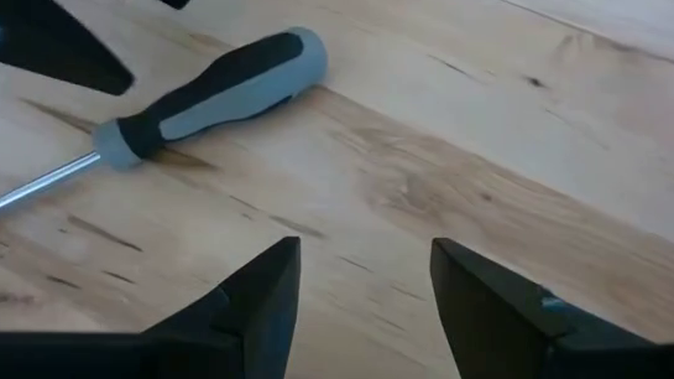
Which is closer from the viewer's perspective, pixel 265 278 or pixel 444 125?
pixel 265 278

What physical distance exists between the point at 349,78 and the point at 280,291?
0.133 m

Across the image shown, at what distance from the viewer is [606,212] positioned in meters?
0.173

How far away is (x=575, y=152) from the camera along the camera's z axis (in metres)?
0.180

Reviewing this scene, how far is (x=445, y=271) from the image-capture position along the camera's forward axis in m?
0.095

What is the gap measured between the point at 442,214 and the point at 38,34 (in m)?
0.151

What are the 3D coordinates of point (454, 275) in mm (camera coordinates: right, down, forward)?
(26, 19, 90)

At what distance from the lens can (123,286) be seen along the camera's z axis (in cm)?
15.9

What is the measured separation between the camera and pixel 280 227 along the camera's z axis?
0.550ft

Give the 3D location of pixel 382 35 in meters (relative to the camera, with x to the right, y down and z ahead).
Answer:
(0.023, -0.076, 0.197)

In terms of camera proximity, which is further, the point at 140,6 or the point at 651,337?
the point at 140,6

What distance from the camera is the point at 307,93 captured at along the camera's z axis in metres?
0.186

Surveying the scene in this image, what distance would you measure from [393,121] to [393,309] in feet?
0.268

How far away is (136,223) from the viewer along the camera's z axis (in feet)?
0.545

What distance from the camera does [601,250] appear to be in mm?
168

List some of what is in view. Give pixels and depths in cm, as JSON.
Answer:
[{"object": "screwdriver", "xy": [210, 89], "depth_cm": 15.8}]

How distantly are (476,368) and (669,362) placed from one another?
0.147ft

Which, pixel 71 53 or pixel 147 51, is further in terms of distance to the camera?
pixel 147 51
